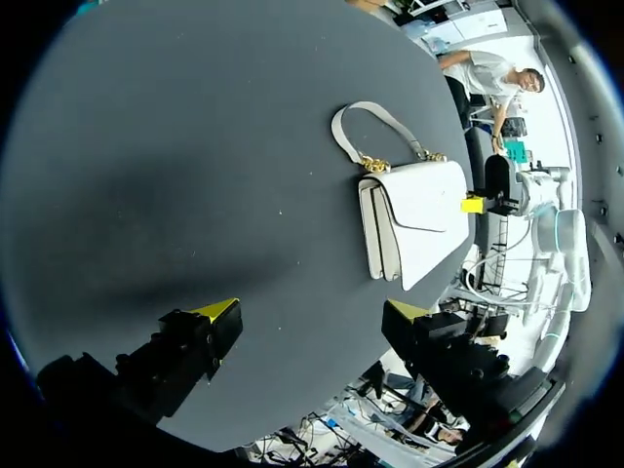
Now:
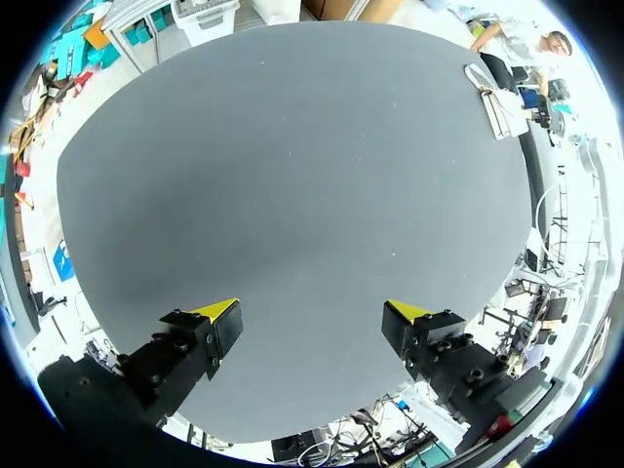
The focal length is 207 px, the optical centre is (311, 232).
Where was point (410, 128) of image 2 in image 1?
[331, 73]
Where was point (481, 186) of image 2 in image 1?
hidden
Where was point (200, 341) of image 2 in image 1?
on the gripper
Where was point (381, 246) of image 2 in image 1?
[260, 194]
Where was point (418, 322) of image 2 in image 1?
on the gripper
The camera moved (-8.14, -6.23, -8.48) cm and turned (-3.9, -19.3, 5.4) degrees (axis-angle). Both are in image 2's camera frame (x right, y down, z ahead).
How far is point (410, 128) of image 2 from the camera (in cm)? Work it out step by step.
In image 1: (331, 73)
Lens distortion: too large to triangulate
Estimated depth: about 26.0 cm
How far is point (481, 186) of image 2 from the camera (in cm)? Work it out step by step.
In image 1: hidden, so can't triangulate
Estimated depth: about 31.4 cm
